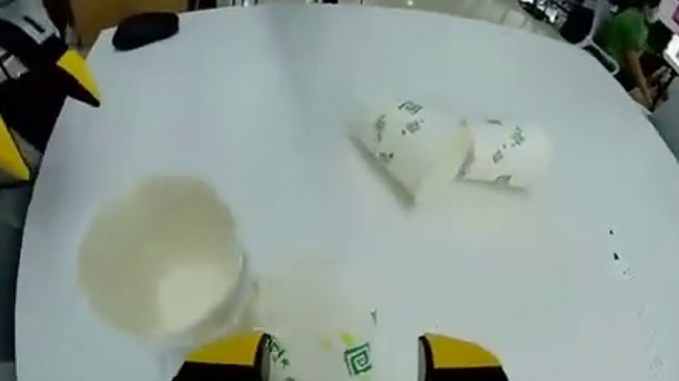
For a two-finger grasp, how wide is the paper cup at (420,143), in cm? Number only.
6.3
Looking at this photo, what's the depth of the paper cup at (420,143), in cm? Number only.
23.4
